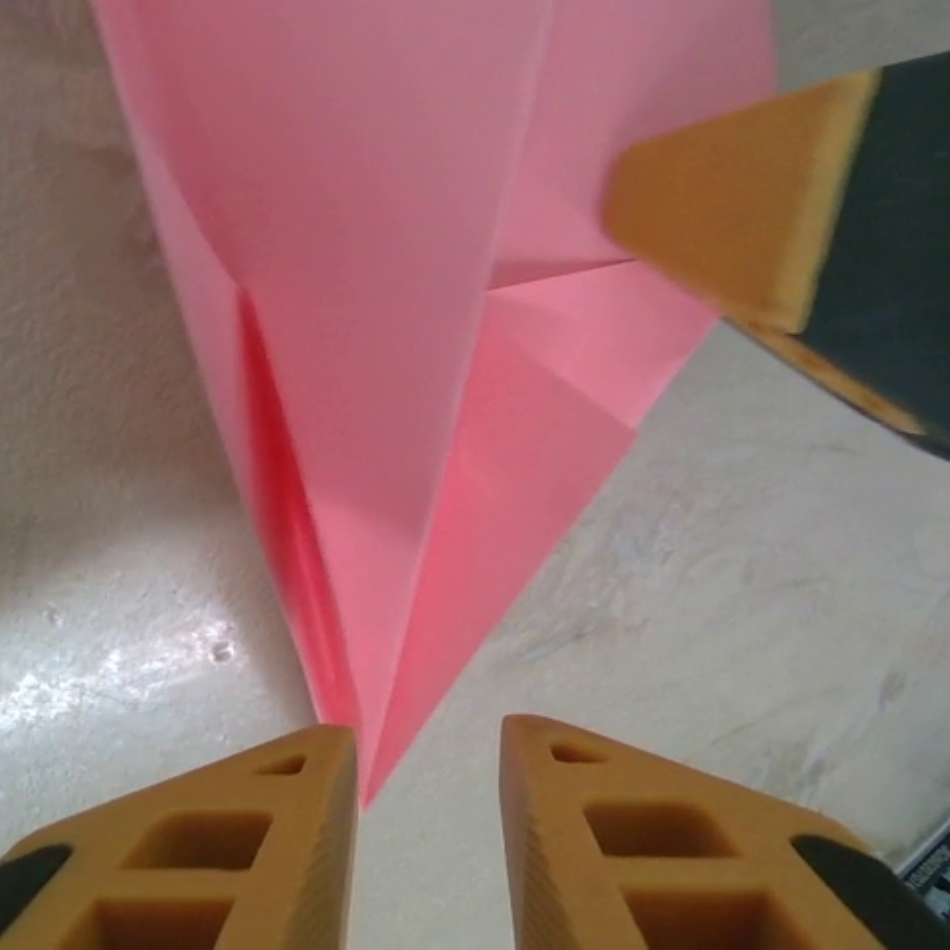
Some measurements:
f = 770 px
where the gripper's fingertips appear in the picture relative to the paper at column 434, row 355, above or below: below
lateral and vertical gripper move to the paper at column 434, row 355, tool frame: 0.1 inches right; 1.3 inches up
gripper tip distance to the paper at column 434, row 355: 2.4 inches
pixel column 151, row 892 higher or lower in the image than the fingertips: lower
